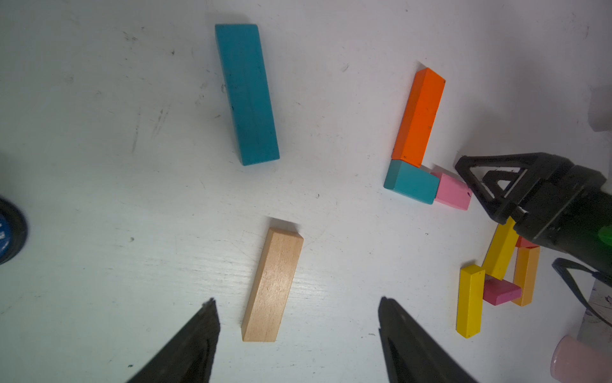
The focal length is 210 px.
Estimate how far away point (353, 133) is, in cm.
20.2
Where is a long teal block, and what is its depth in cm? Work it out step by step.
Pixel: (239, 43)
Opposite edges: (227, 95), (268, 88)
Size in the image = √((268 - 227)² + (95 - 88)²) = 42 px
Actual size ≈ 2.9 cm
Distance from the camera = focal length · actual size / size in the image = 210 · 2.9 / 42 = 14.5 cm
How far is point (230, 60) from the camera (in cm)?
14.6
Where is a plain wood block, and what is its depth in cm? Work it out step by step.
Pixel: (281, 251)
Opposite edges: (256, 341), (287, 231)
Size in the image = √((287 - 256)² + (341 - 231)²) = 114 px
Actual size ≈ 9.1 cm
Distance from the camera = focal length · actual size / size in the image = 210 · 9.1 / 114 = 16.8 cm
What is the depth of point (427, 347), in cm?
6.6
